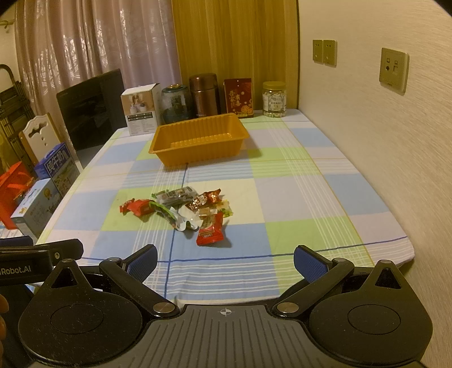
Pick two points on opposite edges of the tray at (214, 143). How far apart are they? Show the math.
True size ≈ 27.6 cm
Edges: (150, 148), (247, 131)
Size in the image = √((247 - 150)² + (148 - 131)²) = 98 px
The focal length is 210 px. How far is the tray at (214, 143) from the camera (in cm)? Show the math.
Depth = focal length × true size / size in the image = 210 × 27.6 / 98 = 59.1 cm
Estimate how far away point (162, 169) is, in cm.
58.7
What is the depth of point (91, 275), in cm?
7.4
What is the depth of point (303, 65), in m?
0.724
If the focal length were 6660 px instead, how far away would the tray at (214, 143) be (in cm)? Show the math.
Depth = focal length × true size / size in the image = 6660 × 27.6 / 98 = 1875.7 cm
